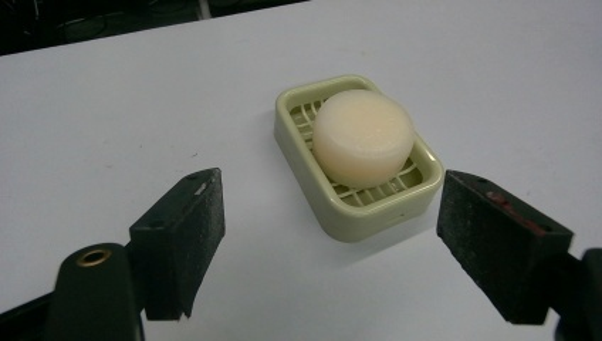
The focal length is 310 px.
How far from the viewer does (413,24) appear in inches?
14.51

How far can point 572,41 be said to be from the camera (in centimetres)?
37.0

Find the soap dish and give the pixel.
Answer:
(358,206)

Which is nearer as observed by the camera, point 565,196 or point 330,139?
point 330,139

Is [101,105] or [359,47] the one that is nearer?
[101,105]

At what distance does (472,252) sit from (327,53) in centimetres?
28.3

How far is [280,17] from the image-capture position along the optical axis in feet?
1.183

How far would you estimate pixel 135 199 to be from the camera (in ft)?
0.704

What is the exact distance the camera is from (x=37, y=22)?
4.176 ft

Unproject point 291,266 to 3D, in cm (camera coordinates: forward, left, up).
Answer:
(19.3, 0.6, -6.0)

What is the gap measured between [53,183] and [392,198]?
0.769ft

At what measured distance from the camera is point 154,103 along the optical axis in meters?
0.269

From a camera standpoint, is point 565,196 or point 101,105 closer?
point 565,196

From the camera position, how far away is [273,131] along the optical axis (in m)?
0.258

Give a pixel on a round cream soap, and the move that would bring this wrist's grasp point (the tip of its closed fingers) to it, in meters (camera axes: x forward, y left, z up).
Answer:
[364,137], offset (0.076, -0.029, 0.028)

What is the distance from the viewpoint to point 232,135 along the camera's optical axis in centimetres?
25.3

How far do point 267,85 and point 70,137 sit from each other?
0.550 ft

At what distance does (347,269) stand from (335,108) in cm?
10.3

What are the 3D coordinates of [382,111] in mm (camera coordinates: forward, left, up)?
(201, -53, 39)
